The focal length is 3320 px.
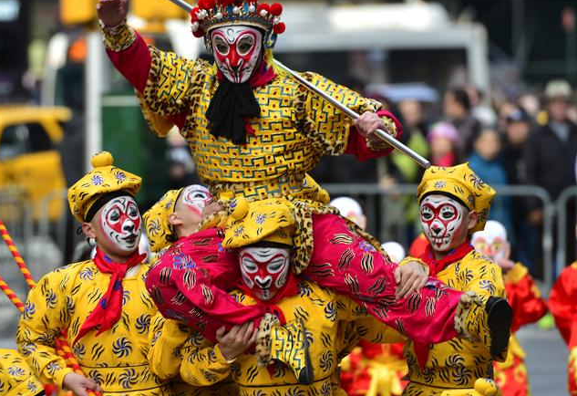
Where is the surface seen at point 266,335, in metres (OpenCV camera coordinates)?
(-0.09, 0.56, 13.66)

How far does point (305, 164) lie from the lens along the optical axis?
570 inches

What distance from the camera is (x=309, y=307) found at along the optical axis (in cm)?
1396

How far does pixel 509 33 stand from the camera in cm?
7344

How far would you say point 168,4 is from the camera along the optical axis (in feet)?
95.8

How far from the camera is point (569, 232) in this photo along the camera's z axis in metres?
29.5

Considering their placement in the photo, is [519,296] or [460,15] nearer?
[519,296]

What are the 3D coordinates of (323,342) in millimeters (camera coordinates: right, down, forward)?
(145, 605, 13897)

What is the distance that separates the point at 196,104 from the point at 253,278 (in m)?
1.13

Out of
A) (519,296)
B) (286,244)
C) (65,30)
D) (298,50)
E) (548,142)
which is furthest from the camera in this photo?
(65,30)

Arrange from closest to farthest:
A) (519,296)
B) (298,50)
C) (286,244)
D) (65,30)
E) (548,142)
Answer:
(286,244)
(519,296)
(548,142)
(298,50)
(65,30)

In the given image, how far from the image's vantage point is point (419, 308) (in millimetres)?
13812

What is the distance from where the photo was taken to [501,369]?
60.3 feet

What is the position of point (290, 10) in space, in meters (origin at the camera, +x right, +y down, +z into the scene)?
(0.03, -2.67, 47.35)

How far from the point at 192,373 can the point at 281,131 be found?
1101 millimetres

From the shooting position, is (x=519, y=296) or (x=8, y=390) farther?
(x=519, y=296)

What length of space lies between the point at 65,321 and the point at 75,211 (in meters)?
0.51

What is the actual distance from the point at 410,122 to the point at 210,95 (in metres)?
19.8

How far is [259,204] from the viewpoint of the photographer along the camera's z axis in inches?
538

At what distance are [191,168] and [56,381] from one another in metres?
17.0

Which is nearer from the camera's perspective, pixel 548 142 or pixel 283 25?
pixel 283 25

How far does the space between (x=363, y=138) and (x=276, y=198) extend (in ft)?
2.04

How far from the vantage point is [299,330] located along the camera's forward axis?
13.7 metres
